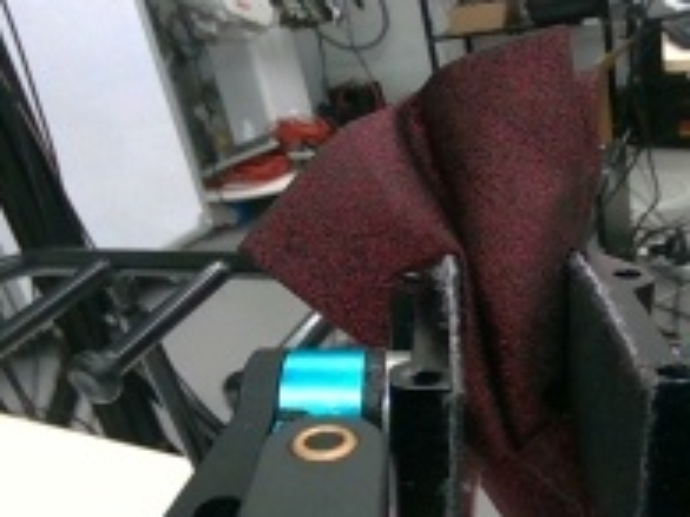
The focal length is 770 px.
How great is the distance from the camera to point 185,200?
244.9 centimetres

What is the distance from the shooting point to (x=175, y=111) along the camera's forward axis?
2.402m

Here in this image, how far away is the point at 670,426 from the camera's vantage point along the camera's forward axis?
2.90 inches

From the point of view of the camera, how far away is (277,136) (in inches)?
113.92

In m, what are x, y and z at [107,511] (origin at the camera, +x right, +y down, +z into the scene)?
(-0.132, 0.143, 0.445)

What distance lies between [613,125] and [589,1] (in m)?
0.423

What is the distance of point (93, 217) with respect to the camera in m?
2.202

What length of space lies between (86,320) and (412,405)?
1354 mm

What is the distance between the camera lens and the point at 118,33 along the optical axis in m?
2.233

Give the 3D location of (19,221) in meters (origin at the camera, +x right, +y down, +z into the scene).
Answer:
(-0.530, -0.059, 1.341)

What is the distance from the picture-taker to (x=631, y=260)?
174.4cm

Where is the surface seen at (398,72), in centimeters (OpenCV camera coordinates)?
(23.8, -79.0, 332.1)

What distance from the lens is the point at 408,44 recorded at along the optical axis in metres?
3.246

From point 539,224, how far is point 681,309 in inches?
66.21

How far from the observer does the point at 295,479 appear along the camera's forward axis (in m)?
0.063
